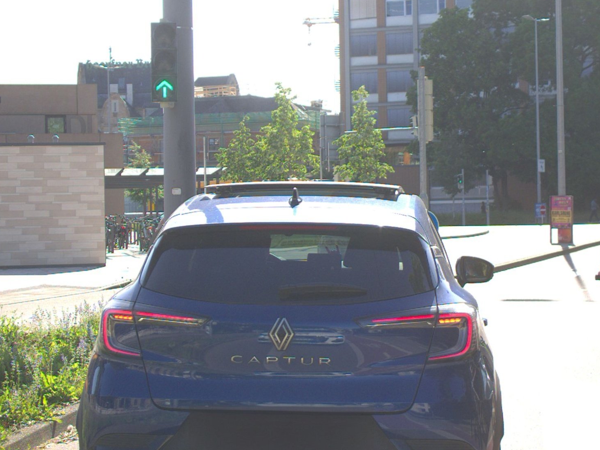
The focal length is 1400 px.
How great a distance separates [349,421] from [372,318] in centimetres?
40

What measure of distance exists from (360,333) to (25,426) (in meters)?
3.79

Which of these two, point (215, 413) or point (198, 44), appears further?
point (198, 44)

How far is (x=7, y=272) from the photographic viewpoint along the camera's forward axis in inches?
1140

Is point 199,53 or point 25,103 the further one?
point 25,103

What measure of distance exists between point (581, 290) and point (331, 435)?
1744cm

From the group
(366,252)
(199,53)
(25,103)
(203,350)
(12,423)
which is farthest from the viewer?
(25,103)

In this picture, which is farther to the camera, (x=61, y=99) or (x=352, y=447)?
(x=61, y=99)

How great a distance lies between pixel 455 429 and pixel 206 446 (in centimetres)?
95

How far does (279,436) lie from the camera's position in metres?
5.38

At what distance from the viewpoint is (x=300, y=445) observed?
17.8 feet

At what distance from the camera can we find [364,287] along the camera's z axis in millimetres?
5454

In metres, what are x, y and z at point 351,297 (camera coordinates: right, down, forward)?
(0.20, 0.28, 5.43)

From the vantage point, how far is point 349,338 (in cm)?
535

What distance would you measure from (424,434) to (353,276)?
0.66 meters

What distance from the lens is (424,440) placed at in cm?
531

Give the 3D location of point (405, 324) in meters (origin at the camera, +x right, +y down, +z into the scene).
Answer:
(0.41, 0.38, 5.46)

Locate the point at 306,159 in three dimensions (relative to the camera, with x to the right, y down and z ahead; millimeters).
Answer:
(259, -2471, 52698)

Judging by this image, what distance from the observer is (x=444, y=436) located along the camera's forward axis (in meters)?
5.33

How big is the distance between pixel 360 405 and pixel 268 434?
0.42 metres

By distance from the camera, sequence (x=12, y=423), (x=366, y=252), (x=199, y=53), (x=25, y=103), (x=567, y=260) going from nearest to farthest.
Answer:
(x=366, y=252), (x=12, y=423), (x=199, y=53), (x=567, y=260), (x=25, y=103)

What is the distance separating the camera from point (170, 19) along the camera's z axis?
13955mm

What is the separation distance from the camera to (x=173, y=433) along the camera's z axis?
540 centimetres
